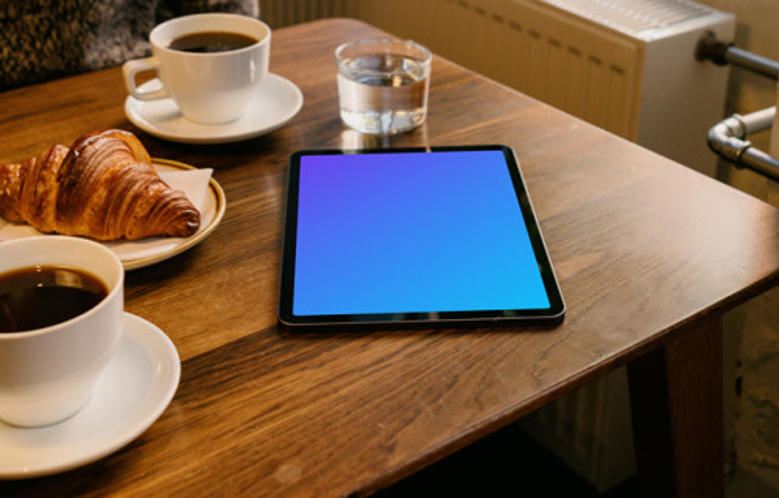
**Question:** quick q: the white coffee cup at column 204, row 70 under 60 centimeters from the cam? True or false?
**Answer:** False.

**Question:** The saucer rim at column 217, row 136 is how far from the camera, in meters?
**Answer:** 1.100 meters.

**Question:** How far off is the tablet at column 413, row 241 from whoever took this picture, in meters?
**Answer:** 0.986 meters.

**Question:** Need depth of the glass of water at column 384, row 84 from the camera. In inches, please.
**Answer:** 44.4 inches.

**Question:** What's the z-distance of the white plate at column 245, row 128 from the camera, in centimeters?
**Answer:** 111.9 centimeters.

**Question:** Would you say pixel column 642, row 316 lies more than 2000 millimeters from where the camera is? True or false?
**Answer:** False.

